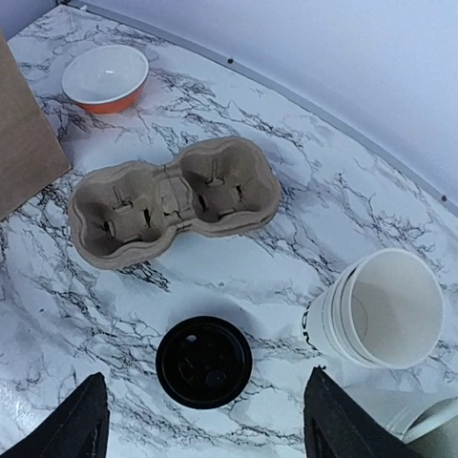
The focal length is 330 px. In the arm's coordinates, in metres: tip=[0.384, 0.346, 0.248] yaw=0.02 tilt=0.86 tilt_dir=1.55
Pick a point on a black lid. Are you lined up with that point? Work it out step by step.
Black lid: at (203, 358)
Where the gripper would land if lowered vertically: (193, 371)
Error right in the image ≈ 0.010 m
Error up in the image ≈ 0.013 m
Image right, in the arm's axes = (cos(yaw), sin(yaw)) = (cos(0.02), sin(0.02)) = (1.000, 0.020)
Image up, in the arm's axes = (-sin(yaw), cos(yaw)) = (-0.020, 1.000)
Move = error right × image right + error up × image up = 0.010 × (1.000, 0.020) + 0.013 × (-0.020, 1.000) = (0.010, 0.013) m
Target = tip + move = (0.384, 0.346) + (0.010, 0.013) = (0.394, 0.359) m
Length of the move = √(0.010² + 0.013²) = 0.016 m
Lined up (within 0.02 m)? 0.016 < 0.02, so yes
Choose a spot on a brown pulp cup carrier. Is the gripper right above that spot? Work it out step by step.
Brown pulp cup carrier: at (218, 190)
Where the gripper would land if lowered vertically: (193, 371)
Error right in the image ≈ 0.029 m
Error up in the image ≈ 0.195 m
Image right, in the arm's axes = (cos(yaw), sin(yaw)) = (cos(0.02), sin(0.02)) = (1.000, 0.020)
Image up, in the arm's axes = (-sin(yaw), cos(yaw)) = (-0.020, 1.000)
Move = error right × image right + error up × image up = 0.029 × (1.000, 0.020) + 0.195 × (-0.020, 1.000) = (0.025, 0.196) m
Target = tip + move = (0.384, 0.346) + (0.025, 0.196) = (0.409, 0.542) m
Length of the move = √(0.025² + 0.196²) = 0.198 m
Lined up (within 0.02 m)? 0.198 ≥ 0.02, so no
